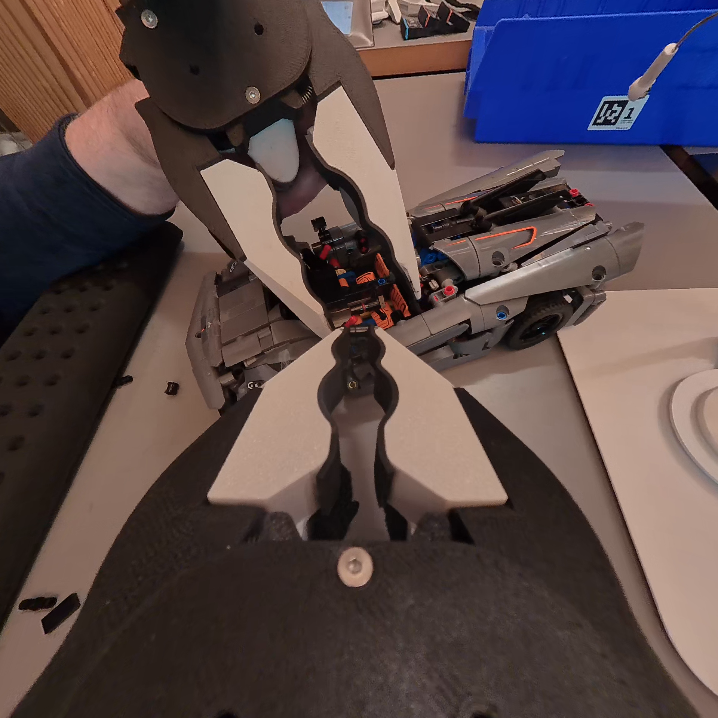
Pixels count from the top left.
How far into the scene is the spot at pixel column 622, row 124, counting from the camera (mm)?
317
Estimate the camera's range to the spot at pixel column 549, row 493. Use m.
0.065
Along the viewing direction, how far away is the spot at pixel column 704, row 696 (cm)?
12.6
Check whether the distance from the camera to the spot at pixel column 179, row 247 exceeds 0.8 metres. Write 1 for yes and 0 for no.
0
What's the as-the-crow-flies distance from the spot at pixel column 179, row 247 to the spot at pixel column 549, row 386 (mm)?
354
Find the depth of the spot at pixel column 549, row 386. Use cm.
20.1
